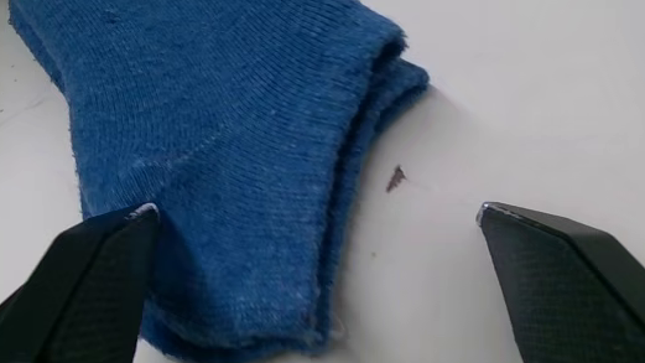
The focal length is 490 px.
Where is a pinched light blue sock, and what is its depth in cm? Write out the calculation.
Location: (229, 87)
Endpoints: (76, 154), (401, 33)
Size in the image = √((401 - 76)² + (154 - 33)²) = 347 px
True size ≈ 7.9 cm
Depth = focal length × true size / size in the image = 490 × 7.9 / 347 = 11.2 cm
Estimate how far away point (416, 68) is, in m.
0.11
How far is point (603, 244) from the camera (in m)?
0.07
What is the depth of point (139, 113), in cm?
11.4
